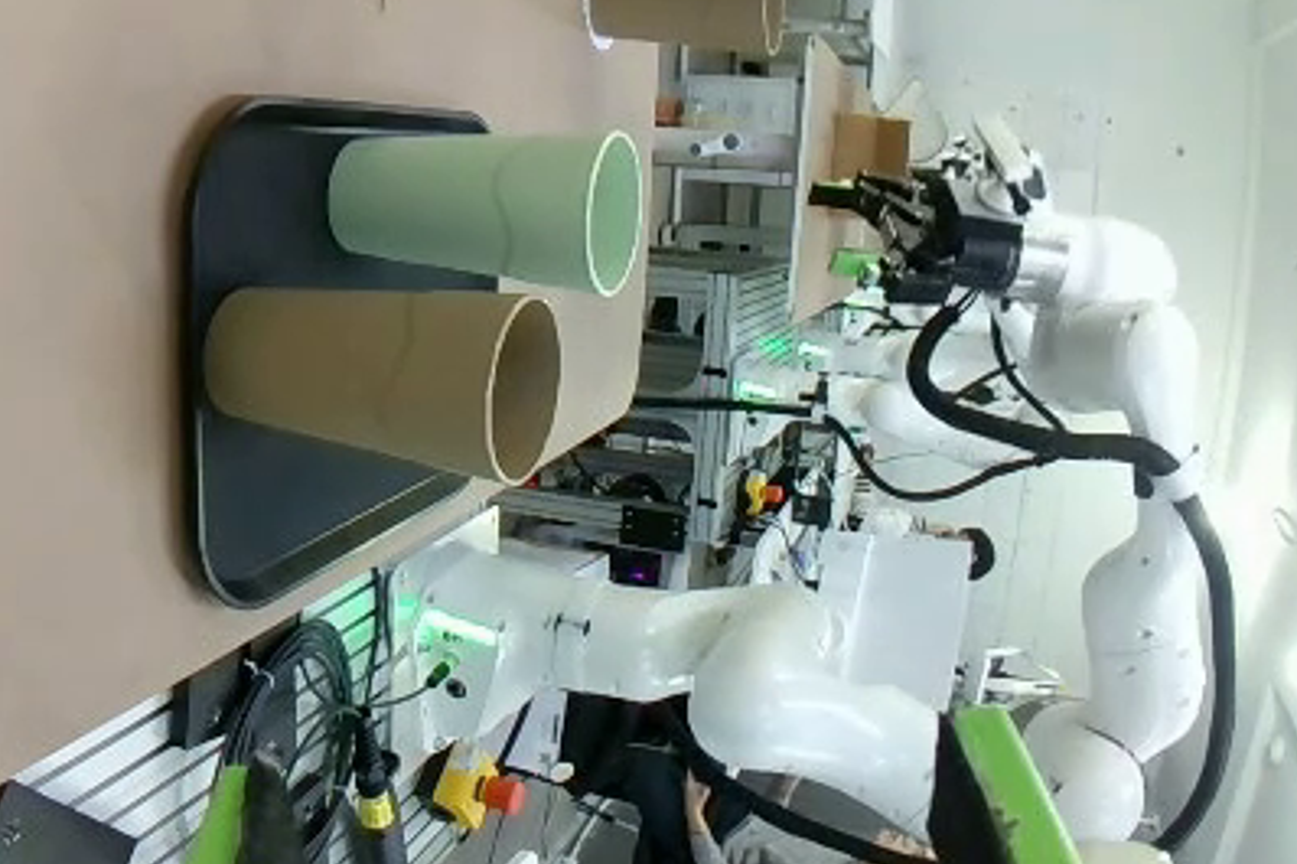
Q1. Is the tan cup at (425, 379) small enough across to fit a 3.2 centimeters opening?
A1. No

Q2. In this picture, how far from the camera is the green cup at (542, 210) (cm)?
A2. 58.1 centimeters

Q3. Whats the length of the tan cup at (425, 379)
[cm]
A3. 17.4 centimeters

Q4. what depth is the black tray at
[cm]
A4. 64.0 centimeters

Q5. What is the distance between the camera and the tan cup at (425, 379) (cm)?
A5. 50.1 centimeters

